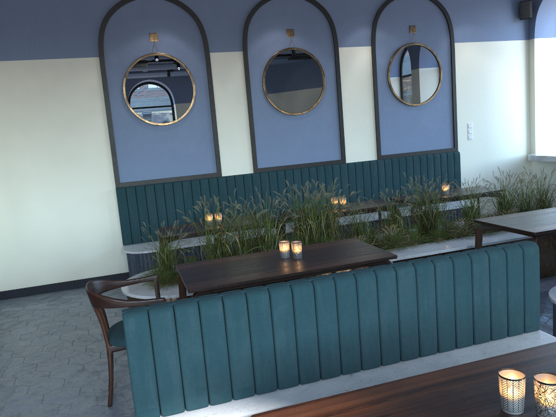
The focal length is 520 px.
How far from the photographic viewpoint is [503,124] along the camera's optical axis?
7761mm

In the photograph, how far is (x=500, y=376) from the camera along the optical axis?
160cm

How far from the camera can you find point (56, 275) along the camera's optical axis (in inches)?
241

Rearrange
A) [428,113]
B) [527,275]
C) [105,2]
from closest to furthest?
1. [527,275]
2. [105,2]
3. [428,113]

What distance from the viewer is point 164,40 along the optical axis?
243 inches

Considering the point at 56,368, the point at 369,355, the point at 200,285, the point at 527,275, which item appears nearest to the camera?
the point at 369,355

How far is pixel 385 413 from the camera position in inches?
65.2

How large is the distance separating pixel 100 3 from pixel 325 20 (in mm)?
2787

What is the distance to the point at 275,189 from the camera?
673 cm

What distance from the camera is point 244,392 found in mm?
2412

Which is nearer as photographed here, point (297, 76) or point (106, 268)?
point (106, 268)

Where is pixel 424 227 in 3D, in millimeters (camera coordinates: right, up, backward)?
(1496, -193, -5289)

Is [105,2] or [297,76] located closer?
[105,2]

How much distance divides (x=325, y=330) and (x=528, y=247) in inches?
48.4

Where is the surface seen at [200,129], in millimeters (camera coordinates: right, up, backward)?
(-963, 984, -6428)

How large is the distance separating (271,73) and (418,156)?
7.87ft

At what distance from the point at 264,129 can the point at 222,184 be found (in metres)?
0.90

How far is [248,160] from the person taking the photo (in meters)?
6.66

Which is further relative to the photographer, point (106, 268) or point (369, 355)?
point (106, 268)

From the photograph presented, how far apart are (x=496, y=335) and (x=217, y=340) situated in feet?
5.02

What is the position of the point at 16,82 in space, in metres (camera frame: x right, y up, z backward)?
(-2.93, 1.41, -5.76)

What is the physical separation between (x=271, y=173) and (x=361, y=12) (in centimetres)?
246

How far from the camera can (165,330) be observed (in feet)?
7.43
